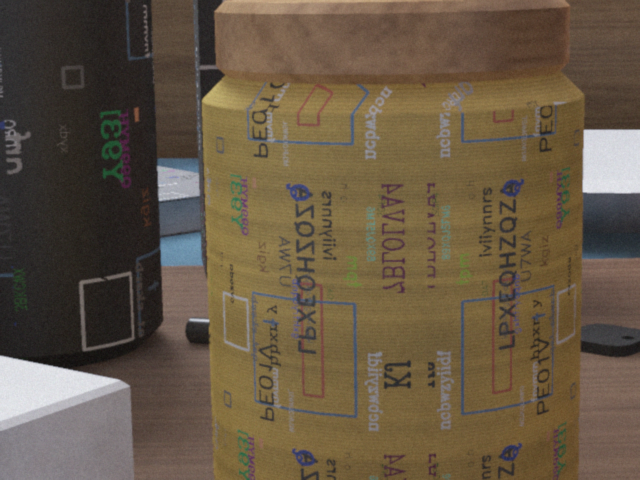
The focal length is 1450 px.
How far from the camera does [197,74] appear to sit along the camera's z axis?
1.790ft

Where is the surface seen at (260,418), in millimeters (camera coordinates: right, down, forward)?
(-12, 35, 284)

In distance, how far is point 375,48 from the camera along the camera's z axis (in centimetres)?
26.3

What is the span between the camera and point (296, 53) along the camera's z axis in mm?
269

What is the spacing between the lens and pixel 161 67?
35.66 inches

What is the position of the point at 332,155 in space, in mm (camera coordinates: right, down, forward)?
(2, -15, 266)

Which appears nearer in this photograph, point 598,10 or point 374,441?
point 374,441

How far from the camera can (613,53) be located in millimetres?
868

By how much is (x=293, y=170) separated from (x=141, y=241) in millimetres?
167

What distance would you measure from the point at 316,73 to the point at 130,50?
0.161 meters

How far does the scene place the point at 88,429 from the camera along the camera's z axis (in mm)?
256

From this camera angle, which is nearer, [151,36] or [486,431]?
[486,431]

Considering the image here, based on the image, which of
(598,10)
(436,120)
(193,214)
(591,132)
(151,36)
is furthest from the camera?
(598,10)

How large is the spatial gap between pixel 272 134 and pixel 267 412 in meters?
0.055

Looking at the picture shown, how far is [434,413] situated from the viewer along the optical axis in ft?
0.895

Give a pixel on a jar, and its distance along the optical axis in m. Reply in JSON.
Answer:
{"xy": [394, 240], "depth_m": 0.266}

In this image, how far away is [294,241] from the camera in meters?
0.272

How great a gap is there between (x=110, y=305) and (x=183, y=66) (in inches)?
19.70
